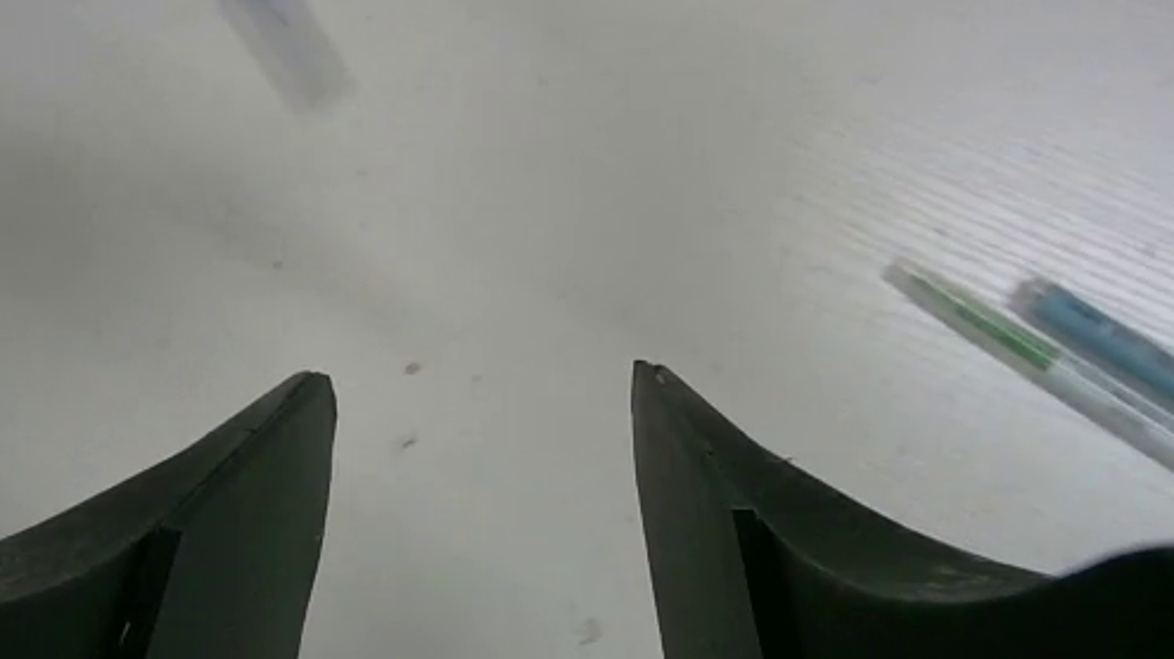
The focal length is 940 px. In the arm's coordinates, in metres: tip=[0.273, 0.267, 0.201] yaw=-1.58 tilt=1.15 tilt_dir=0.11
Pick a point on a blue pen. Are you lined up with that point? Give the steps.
Blue pen: at (1044, 302)
Going straight down, the gripper lands at: (643, 453)
Offset right in the image ≈ 0.125 m
Offset up in the image ≈ 0.040 m
Image right, in the arm's axes = (cos(yaw), sin(yaw)) = (cos(-1.58), sin(-1.58)) = (-0.009, -1.000)
Image up, in the arm's axes = (-sin(yaw), cos(yaw)) = (1.000, -0.009)
Move = offset right · image right + offset up · image up = 0.125 · (-0.009, -1.000) + 0.040 · (1.000, -0.009) = (0.039, -0.125) m
Target = tip + move = (0.273, 0.267) + (0.039, -0.125) = (0.312, 0.142) m
Distance to move = √(0.039² + (-0.125)²) = 0.131 m
Lined up (within 0.02 m)? 0.131 ≥ 0.02, so no
